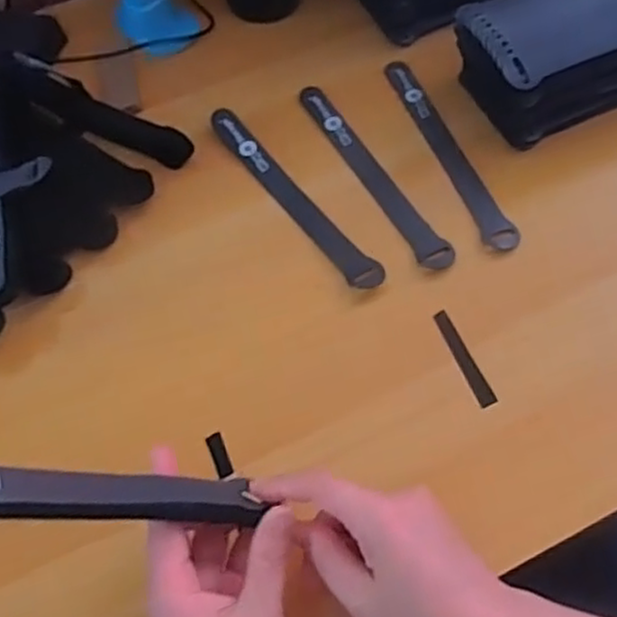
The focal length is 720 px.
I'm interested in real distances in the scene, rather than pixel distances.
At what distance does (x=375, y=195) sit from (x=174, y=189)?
15.1 centimetres

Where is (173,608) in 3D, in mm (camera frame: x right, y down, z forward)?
(-61, 140, 362)

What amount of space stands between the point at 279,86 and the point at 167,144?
10.5cm

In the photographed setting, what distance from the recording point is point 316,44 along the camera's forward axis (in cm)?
61.6

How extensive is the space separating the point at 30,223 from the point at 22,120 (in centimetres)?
9.4

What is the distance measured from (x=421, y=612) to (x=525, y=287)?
23.0 centimetres

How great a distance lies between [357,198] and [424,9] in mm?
177

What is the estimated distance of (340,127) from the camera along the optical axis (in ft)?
1.828

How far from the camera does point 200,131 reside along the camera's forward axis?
56.8 cm

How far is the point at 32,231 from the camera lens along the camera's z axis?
1.735 feet

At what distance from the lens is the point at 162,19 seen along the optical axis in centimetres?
63.1

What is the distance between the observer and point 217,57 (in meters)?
0.621

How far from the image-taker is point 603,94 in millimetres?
503

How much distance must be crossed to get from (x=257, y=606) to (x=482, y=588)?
108mm

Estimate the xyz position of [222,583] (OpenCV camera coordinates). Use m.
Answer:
(-0.042, 0.142, 0.396)

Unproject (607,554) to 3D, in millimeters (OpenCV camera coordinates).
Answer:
(182, 148, 425)

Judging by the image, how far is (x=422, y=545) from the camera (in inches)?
13.66

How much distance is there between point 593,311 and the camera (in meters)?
0.467
